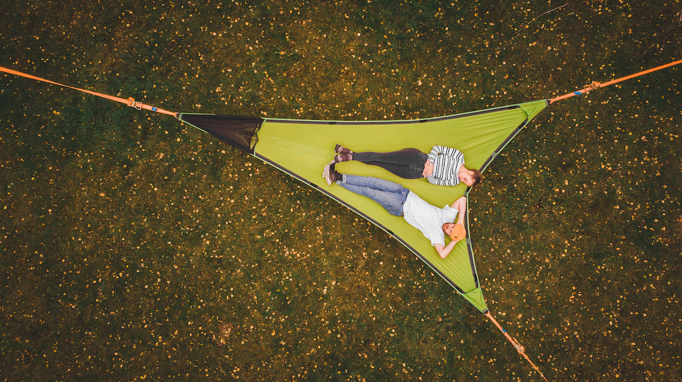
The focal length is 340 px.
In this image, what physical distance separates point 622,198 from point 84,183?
7.05 meters

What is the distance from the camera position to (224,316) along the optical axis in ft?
14.4

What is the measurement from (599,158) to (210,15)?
5.49 metres

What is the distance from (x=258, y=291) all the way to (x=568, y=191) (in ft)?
14.2

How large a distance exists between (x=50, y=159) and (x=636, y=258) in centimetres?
775

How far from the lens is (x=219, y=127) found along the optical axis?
388 cm

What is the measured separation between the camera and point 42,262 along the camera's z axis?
4273mm

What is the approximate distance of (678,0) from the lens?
4461 mm

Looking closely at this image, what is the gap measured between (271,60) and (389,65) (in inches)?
61.2

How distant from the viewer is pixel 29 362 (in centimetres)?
428

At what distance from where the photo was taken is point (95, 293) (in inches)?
169

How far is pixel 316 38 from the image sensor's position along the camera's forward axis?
14.6ft

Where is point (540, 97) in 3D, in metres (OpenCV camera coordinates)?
(2.66, -1.25, 4.49)

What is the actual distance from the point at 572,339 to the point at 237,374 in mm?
4456

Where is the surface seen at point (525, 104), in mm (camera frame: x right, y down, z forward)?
(2197, -1036, 4016)

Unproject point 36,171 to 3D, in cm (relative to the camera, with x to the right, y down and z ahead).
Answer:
(-386, -25, 427)

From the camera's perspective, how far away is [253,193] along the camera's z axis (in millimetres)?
4402

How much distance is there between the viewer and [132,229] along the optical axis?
4.31 meters
